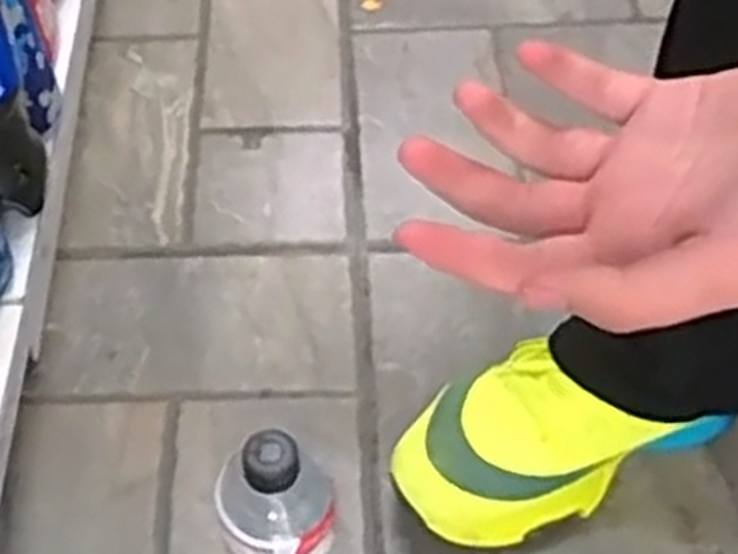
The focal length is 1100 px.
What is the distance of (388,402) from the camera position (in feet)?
2.814

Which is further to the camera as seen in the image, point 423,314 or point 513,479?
point 423,314

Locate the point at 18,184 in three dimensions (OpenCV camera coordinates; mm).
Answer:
(-273, -71, 826)

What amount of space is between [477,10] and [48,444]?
2.113 ft

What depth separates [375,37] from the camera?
1.139 meters

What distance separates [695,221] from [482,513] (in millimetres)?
428

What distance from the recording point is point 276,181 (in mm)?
1016

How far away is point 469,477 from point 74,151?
51.2cm

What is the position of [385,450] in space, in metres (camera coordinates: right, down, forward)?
(0.010, 0.129, 0.831)

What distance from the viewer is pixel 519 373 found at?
78.1 centimetres

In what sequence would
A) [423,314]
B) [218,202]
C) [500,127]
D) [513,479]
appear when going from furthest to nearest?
[218,202] > [423,314] > [513,479] > [500,127]

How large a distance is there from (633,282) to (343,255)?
0.609m

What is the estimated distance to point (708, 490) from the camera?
83.0 centimetres

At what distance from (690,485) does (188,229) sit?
1.509ft

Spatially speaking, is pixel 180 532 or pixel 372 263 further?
pixel 372 263

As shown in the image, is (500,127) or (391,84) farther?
(391,84)

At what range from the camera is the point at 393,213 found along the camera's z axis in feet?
3.146

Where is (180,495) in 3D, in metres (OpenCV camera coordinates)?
(-0.138, 0.159, 0.798)

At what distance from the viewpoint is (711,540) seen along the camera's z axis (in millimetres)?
801

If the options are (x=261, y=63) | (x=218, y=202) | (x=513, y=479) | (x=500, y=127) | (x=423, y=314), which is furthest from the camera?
(x=261, y=63)

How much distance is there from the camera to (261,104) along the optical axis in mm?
1079

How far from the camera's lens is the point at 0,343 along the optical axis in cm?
77.1

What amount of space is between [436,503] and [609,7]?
0.648 m
